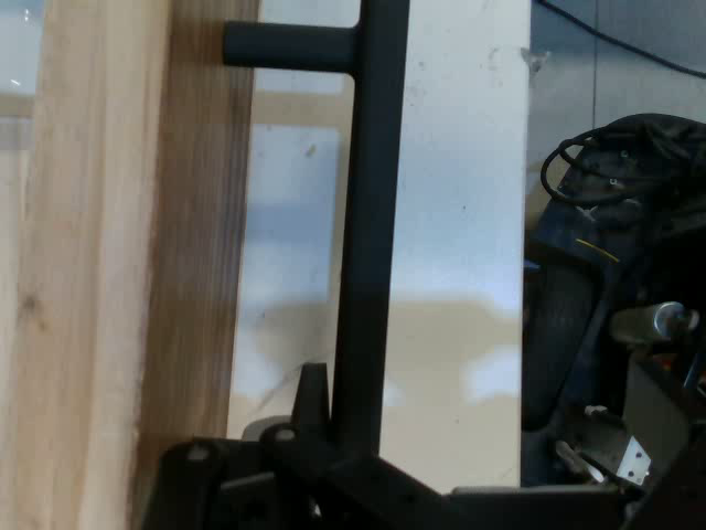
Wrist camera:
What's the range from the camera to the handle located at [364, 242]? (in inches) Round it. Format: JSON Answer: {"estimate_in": 7}
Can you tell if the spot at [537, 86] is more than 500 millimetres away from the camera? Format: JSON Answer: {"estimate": true}
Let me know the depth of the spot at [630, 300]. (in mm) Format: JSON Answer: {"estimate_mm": 659}
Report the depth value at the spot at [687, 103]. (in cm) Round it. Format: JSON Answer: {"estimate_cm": 81}
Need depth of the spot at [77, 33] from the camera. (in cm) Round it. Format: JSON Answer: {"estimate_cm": 16}
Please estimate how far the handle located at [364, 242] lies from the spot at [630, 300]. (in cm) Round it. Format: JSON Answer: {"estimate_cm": 55}
